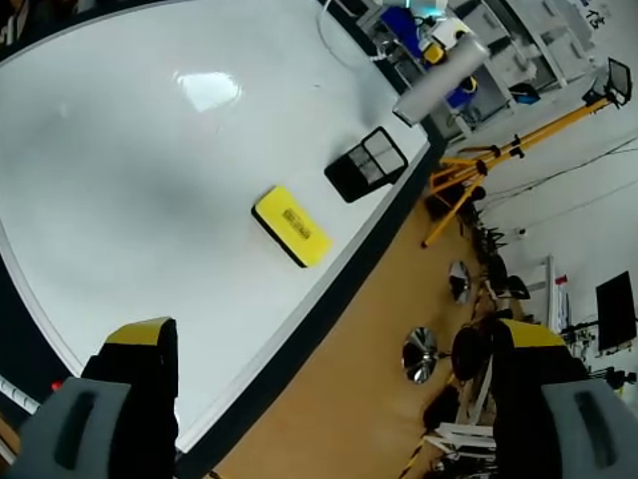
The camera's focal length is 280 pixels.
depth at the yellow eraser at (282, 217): 35 cm
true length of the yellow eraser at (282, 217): 11 cm
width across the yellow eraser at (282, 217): 5 cm
